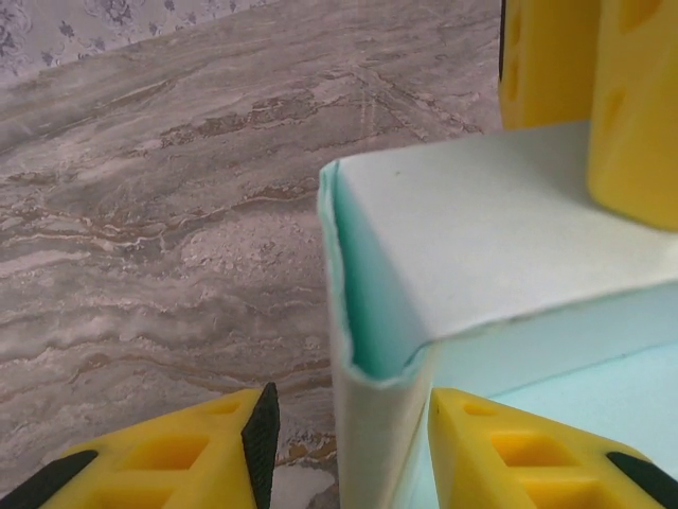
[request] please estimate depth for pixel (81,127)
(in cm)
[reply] Maybe 28.9cm.
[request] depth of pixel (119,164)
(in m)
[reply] Pixel (119,164) sits about 0.255m away.
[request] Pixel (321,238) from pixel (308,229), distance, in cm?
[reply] 0.9cm or so.
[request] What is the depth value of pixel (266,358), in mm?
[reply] That's 157mm.
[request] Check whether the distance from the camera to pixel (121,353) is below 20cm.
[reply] yes
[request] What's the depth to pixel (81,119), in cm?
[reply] Its depth is about 29.9cm.
